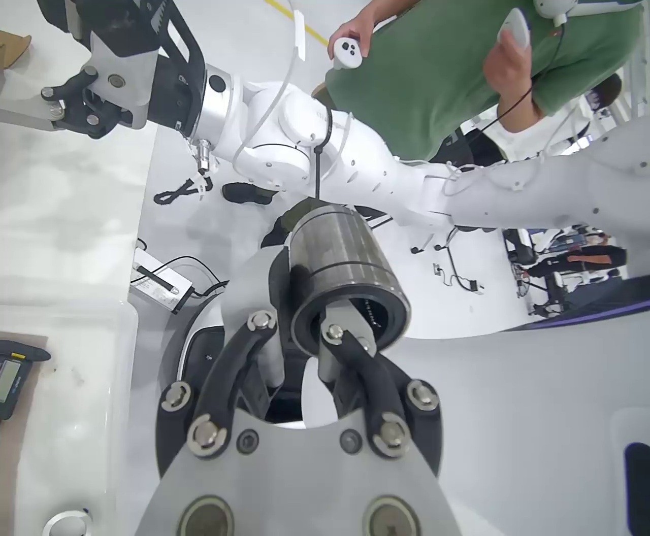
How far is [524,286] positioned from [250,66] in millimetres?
5438

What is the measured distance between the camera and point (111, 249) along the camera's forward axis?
1.024 ft

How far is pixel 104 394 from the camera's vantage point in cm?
27.5

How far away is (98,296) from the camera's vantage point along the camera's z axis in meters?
0.293

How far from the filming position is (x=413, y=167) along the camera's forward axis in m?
0.401

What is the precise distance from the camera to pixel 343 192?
316 mm

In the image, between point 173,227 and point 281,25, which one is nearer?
point 173,227

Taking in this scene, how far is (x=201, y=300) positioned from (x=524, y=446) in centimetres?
108.9

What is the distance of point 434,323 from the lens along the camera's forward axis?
7.305 feet

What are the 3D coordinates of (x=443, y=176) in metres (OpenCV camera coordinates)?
(0.225, -0.156, 0.396)

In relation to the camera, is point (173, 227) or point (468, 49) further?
point (173, 227)

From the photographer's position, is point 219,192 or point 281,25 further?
point 281,25

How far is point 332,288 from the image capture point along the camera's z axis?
10.2 cm

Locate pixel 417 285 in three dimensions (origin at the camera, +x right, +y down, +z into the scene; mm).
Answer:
(987, 131, 2174)

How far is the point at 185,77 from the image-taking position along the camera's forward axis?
189mm

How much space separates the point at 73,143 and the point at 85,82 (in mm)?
212

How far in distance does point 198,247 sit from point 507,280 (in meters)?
5.075

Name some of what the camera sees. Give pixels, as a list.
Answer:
- digital caliper [10,376]
- grey metal cylinder [345,263]
- clear bin [121,326]
